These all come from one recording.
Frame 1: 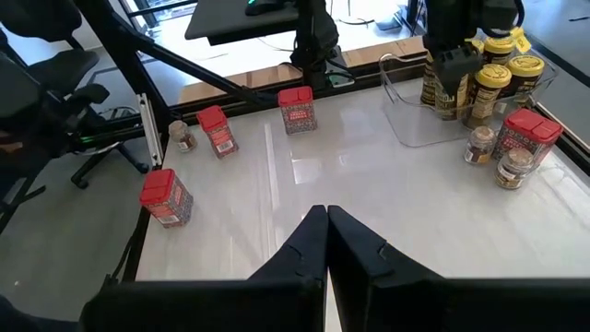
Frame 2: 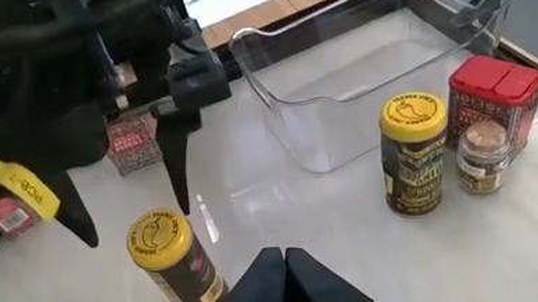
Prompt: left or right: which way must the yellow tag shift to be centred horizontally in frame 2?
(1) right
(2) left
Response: 1

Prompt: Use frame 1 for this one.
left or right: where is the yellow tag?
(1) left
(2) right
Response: 2

